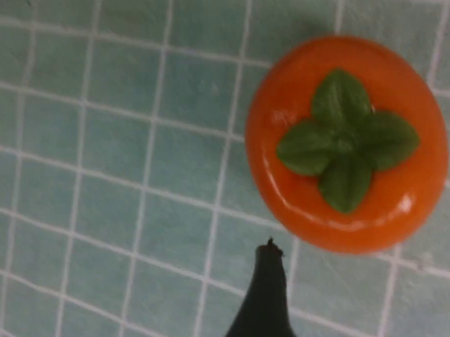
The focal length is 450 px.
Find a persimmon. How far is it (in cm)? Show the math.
Position in the image: (376, 221)
Endpoints: (301, 44), (392, 245)
Apparent size = √((392 − 301)² + (245 − 44)²) = 221 px
Actual size ≈ 9.3 cm
Depth = focal length × actual size ÷ apparent size = 450 × 9.3 ÷ 221 = 18.9 cm
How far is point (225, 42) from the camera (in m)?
0.26
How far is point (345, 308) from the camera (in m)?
0.24
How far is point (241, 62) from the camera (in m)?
0.26
